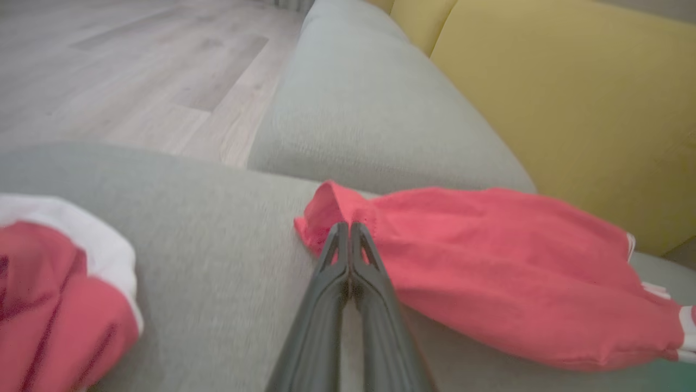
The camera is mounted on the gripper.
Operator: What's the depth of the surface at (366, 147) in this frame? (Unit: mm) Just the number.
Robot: 434
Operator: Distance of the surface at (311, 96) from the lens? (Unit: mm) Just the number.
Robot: 499
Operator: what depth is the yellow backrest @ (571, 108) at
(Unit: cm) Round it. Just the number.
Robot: 54
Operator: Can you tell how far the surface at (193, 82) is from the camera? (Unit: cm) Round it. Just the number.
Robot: 115
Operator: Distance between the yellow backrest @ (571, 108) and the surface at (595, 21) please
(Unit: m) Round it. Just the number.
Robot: 0.21
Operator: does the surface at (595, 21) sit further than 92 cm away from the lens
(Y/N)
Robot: N
